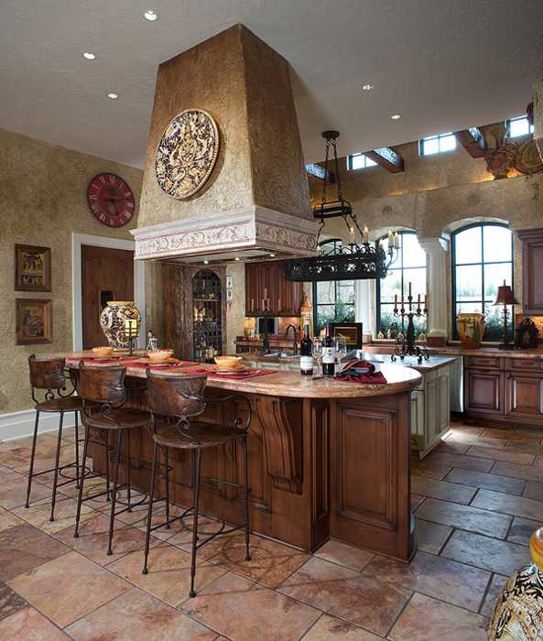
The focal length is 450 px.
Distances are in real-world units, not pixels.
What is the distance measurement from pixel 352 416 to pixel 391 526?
2.13 feet

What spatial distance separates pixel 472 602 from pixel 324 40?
12.2 ft

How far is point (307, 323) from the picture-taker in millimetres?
8039

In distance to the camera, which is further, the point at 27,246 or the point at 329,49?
the point at 27,246

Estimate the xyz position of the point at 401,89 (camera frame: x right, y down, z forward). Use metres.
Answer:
(1.19, -2.11, 4.15)

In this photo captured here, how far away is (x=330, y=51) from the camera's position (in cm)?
355

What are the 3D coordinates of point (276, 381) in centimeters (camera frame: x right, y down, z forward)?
(3, 36, 266)

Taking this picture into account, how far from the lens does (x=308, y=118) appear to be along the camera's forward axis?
4797 millimetres

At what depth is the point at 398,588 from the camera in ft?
7.59

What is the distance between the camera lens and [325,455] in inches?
109

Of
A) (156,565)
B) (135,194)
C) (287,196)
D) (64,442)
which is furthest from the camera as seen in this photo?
(135,194)

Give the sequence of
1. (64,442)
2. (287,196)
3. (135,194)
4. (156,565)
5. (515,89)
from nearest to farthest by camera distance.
(156,565) < (287,196) < (515,89) < (64,442) < (135,194)

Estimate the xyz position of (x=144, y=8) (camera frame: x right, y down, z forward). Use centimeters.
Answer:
(-86, -209, 305)

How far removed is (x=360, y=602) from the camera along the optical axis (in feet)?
7.22

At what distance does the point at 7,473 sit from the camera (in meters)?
4.03

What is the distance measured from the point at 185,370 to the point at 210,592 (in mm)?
1375

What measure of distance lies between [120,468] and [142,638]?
1.94 metres

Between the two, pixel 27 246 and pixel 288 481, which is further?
pixel 27 246

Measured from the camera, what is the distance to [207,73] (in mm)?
3512

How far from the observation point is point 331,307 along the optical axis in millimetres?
8375

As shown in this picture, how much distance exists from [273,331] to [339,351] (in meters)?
5.27

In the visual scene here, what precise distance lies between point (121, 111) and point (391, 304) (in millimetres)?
5070

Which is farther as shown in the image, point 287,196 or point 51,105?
point 51,105
